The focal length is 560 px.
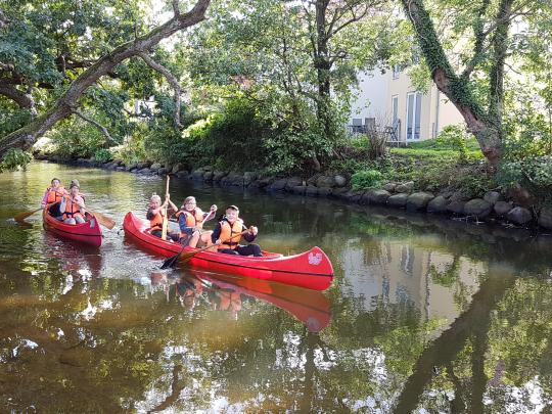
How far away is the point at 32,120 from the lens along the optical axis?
1242 centimetres

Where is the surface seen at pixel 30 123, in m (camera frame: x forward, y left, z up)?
(12.12, 5.35, 1.83)

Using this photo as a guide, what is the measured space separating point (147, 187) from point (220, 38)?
6955mm

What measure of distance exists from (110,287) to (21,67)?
5741 millimetres

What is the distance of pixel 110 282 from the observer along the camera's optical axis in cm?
858

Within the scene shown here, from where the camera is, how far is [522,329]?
6.78 metres

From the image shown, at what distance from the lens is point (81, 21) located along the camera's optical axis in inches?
509

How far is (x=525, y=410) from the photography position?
15.6ft

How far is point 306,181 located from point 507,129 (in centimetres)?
783

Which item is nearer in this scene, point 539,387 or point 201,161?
point 539,387

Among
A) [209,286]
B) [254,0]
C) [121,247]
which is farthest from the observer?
[254,0]

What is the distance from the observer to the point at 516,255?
423 inches

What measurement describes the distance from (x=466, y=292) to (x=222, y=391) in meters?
4.63

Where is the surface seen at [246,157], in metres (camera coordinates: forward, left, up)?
(22.49, 1.17, 1.97)

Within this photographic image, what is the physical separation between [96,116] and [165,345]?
347 inches

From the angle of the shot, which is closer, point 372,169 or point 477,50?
point 477,50

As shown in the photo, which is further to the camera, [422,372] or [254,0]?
[254,0]

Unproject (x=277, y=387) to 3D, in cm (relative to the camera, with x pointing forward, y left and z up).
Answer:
(515, -1, -166)

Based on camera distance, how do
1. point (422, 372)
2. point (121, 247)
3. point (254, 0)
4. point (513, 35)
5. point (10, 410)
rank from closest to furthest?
point (10, 410), point (422, 372), point (121, 247), point (513, 35), point (254, 0)

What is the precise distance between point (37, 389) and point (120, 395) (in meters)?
0.76

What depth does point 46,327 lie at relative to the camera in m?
6.52

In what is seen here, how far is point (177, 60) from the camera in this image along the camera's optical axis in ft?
46.4

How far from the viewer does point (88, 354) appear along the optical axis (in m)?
5.77
